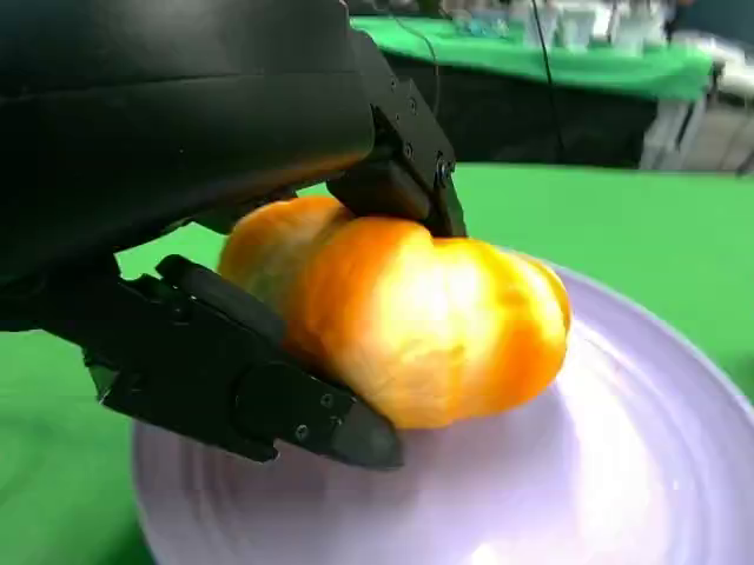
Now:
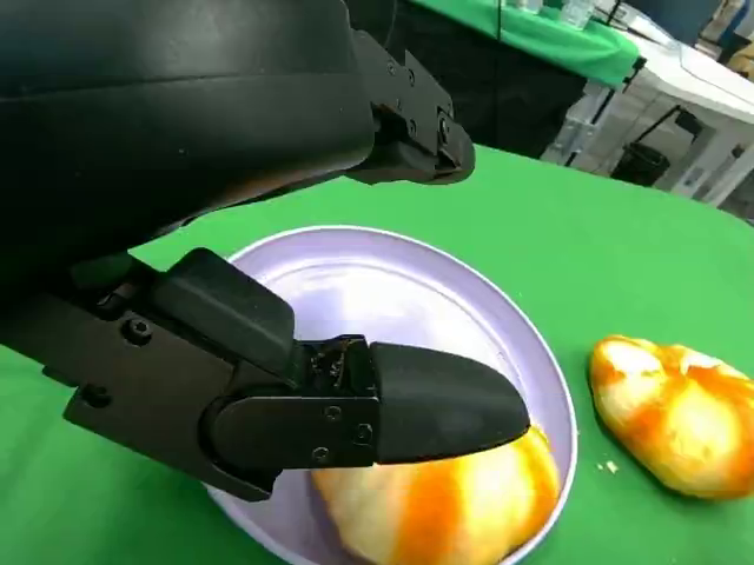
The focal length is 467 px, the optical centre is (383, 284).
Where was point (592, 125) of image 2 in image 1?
[677, 147]
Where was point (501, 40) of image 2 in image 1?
[552, 81]
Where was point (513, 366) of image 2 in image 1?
[649, 380]
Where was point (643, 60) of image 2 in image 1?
[720, 65]
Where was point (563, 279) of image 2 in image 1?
[691, 277]
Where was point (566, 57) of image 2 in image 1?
[627, 81]
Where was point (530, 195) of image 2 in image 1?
[621, 202]
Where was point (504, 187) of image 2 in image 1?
[587, 199]
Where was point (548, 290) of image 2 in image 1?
[674, 290]
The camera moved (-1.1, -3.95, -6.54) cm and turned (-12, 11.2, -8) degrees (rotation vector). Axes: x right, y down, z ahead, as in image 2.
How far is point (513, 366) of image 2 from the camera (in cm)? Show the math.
Match in image 1: (649, 380)
Lens distortion: small
Corrected for the turn = (649, 380) rotated by (12, -11.2, 8) degrees = (527, 303)
Shift in y = 303 − 366 = -63 px
Pixels from centre = 303 − 284 = 19 px
Depth = (focal length × move down − pixels from centre × move ahead) ÷ shift = (467 × (-3.95) − 19 × (-6.54)) ÷ (-63) = (-1844.65 − (-124.26)) ÷ (-63) = -1720.39 ÷ (-63) = 27.3 cm
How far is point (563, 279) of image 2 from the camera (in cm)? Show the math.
Match in image 1: (691, 277)
Lens distortion: small
Corrected for the turn = (691, 277) rotated by (12, -11.2, 8) degrees = (582, 217)
Shift in y = 217 − 279 = -62 px
Pixels from centre = 217 − 284 = -67 px
Depth = (focal length × move down − pixels from centre × move ahead) ÷ shift = (467 × (-3.95) − (-67) × (-6.54)) ÷ (-62) = (-1844.65 − 438.18) ÷ (-62) = -2282.83 ÷ (-62) = 36.8 cm
